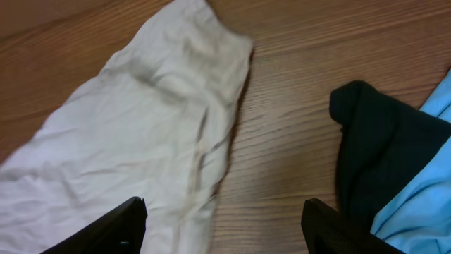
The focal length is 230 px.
how far ahead of the gripper tips is the shorts near (141, 141) along its axis
about 24.4 cm
In the left-right direction, how far is the shorts near (141, 141) from the fingers?
13.1 cm left
